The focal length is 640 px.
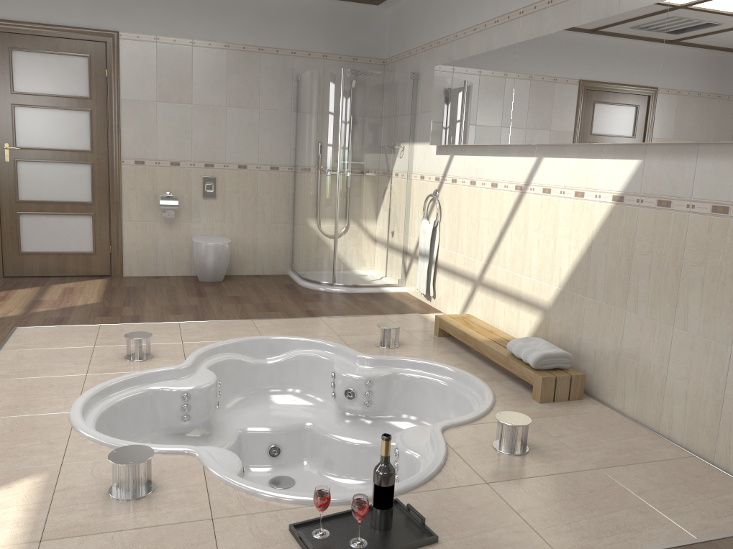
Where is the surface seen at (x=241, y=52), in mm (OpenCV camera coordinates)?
(-1138, -2017, 5797)

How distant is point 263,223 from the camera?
6.15 metres

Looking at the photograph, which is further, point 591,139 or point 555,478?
point 591,139

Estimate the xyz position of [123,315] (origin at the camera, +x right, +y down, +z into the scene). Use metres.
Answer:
(-1.71, 0.29, 4.50)

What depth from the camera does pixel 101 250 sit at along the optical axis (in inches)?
226

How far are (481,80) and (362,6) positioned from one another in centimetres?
235

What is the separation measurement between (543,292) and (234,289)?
9.15ft

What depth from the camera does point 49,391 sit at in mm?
3049

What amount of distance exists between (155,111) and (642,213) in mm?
4295

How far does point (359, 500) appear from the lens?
194 cm

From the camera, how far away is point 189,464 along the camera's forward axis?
7.89 feet

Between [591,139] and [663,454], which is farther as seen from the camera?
[591,139]

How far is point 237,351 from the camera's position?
397 centimetres

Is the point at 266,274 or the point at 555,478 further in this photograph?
the point at 266,274

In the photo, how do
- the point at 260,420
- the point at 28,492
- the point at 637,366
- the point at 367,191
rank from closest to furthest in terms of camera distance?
1. the point at 28,492
2. the point at 637,366
3. the point at 260,420
4. the point at 367,191

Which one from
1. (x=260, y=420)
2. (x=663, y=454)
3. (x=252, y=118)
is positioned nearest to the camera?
(x=663, y=454)

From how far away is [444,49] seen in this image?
4.97 meters

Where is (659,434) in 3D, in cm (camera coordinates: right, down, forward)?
(133, 73, 290)

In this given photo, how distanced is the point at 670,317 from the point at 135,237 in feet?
15.0

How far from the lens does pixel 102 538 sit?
1.93 metres

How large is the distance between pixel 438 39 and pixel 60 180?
343 cm

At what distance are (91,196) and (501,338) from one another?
3854 millimetres

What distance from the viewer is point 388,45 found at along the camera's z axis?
6.15 metres
